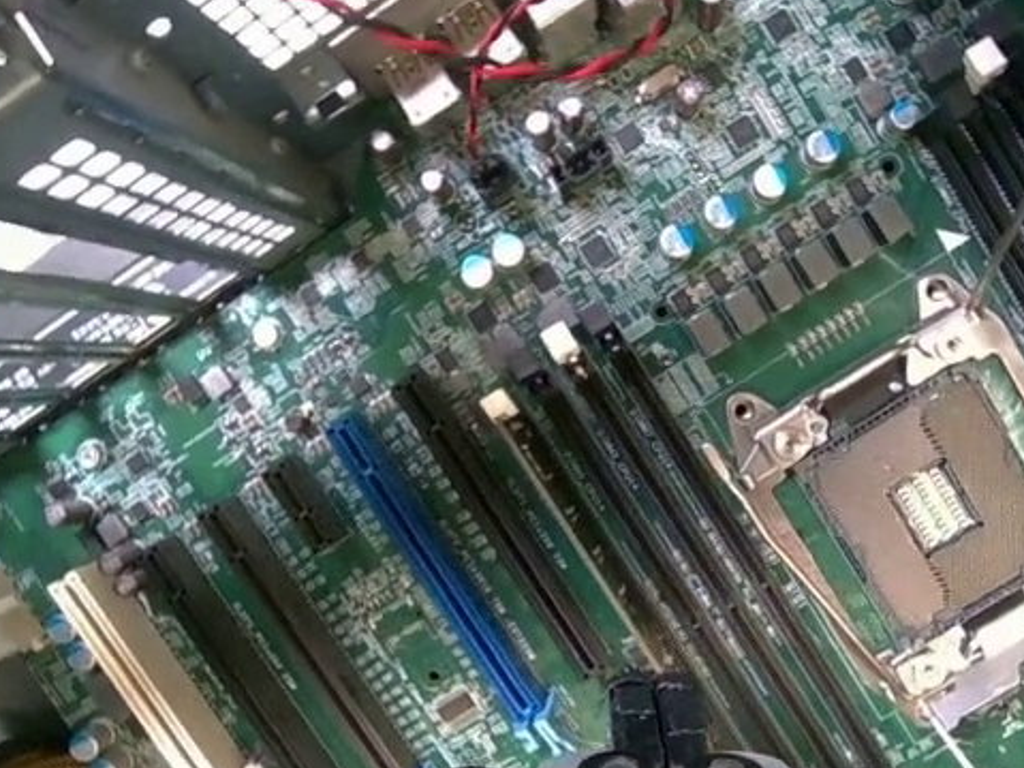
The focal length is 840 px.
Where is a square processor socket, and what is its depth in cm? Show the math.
Position in the image: (926, 493)
Edges: (881, 414), (996, 602)
Span in pixels = √((996 - 881)² + (602 - 414)²) = 220 px
Actual span ≈ 5.7 cm
Depth = focal length × actual span / span in pixels = 840 × 5.7 / 220 = 21.8 cm
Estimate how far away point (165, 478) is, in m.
0.223
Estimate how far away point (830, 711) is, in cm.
21.9
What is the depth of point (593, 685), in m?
0.224
